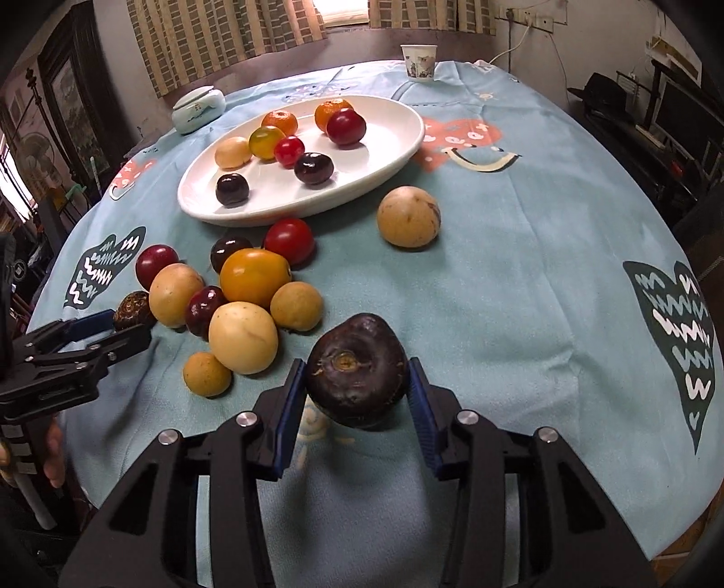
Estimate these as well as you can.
**Question:** Relative to the paper cup at column 416, row 70, how far left/right, up/down and forward/back is the tan fruit at column 297, row 305, using the camera's directions? I need it in mm. Use signs: + is right and up and forward.
**Answer:** -143, -442, -260

**Question:** in the photo, does the tan fruit at column 297, row 305 have to go down or up to get to the white oval plate at column 396, row 129?
**Answer:** up

**Question:** is a 70 millimeters opening between the fingers wide enough for the tan fruit at column 297, row 305? (Y/N)
**Answer:** Y

**Question:** Is the paper cup at column 416, row 70 a place that the white oval plate at column 396, row 129 reaches by moving closer to the camera or farther from the camera?
**Answer:** farther

